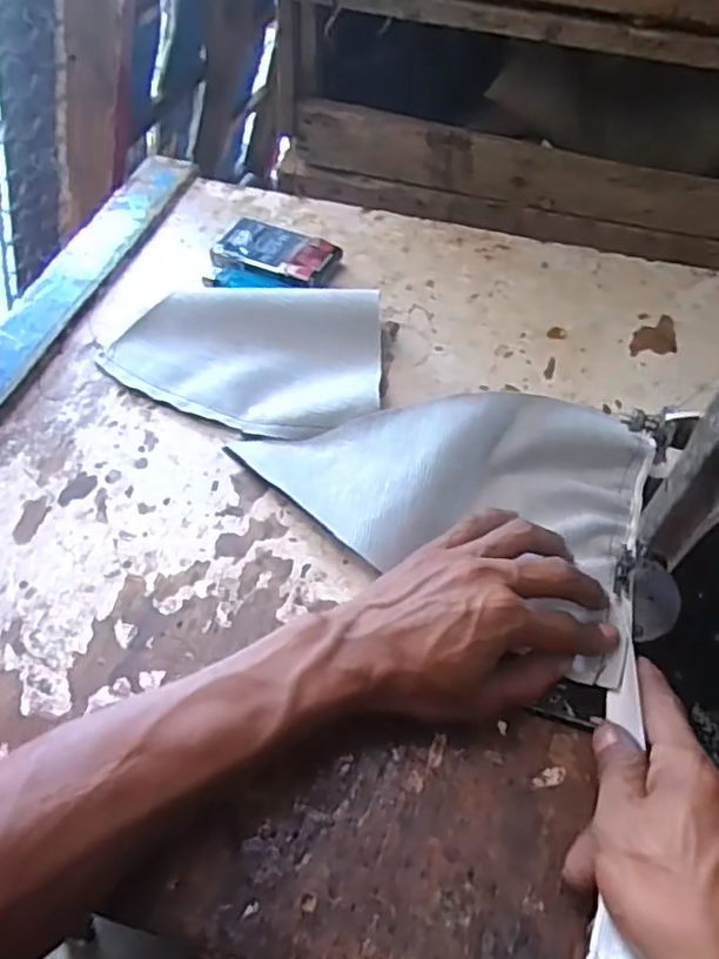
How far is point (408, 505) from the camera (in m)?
0.44
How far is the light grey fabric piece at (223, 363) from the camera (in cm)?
52.7
